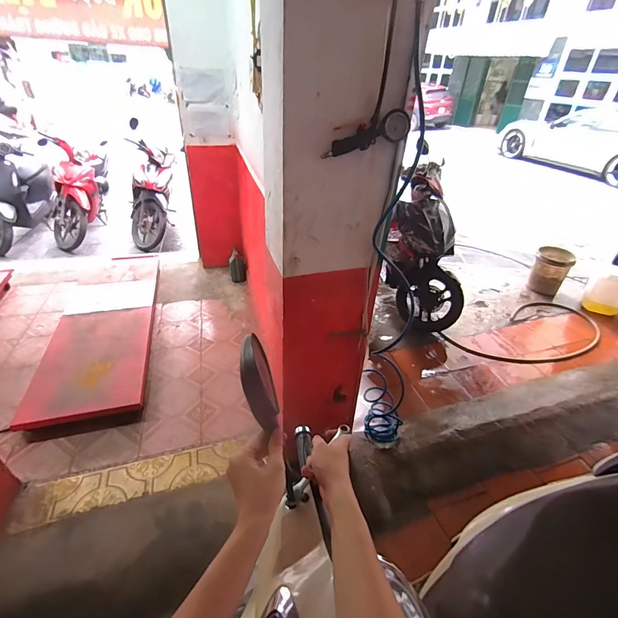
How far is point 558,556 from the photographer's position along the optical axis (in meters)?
0.83

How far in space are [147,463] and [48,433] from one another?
0.57 m

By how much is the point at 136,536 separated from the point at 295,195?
1432 mm

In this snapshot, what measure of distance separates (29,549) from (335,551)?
5.033ft

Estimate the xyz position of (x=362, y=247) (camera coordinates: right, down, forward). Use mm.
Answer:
(169, -194, 1108)

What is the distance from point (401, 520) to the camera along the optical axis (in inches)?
60.42

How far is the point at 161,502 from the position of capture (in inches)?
59.66

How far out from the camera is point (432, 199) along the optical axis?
233.7 cm

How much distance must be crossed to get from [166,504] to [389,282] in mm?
2049

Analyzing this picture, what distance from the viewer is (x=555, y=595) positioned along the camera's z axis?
2.687 ft

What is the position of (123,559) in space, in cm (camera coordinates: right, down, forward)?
(-69.9, 94.3, 131.9)

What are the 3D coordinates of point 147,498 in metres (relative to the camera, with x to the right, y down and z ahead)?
(-0.706, 0.830, 1.533)

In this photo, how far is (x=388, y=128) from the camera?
2.871ft

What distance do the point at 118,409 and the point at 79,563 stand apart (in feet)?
2.32

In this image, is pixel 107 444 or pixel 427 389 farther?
pixel 427 389

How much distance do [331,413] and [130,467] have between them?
987 millimetres

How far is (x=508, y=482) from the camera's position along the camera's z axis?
1.67 meters

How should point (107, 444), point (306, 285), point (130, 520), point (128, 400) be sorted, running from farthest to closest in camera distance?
point (128, 400)
point (107, 444)
point (130, 520)
point (306, 285)

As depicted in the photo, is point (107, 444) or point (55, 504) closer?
point (55, 504)

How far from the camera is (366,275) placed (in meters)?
1.16

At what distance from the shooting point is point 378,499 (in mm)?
1589

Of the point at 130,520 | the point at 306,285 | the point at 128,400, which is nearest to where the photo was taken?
the point at 306,285

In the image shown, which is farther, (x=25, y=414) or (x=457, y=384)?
(x=457, y=384)
